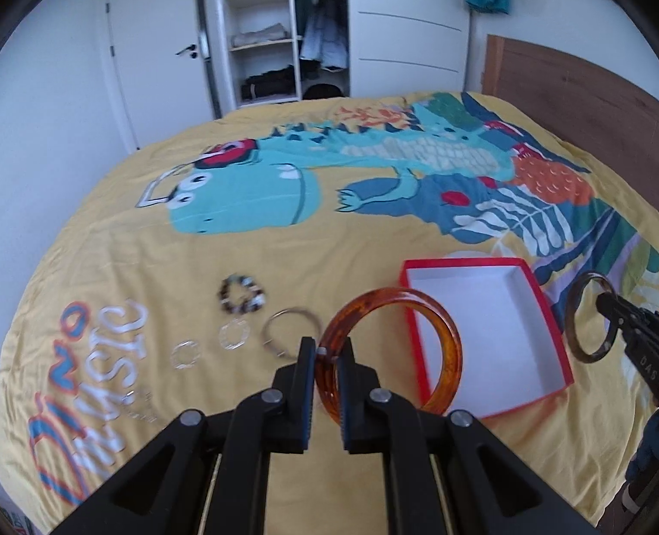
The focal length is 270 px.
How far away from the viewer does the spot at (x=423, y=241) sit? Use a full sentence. Seen from the camera, the spot at (x=423, y=241) lies at a depth of 393 mm.
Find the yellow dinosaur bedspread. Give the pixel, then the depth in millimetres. (x=286, y=252), 391 mm
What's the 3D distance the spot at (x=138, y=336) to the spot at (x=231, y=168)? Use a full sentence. The straight-line distance between the spot at (x=138, y=336) and the spot at (x=231, y=168) is 455 mm.
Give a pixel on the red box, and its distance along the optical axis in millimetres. (x=541, y=304), 278 mm
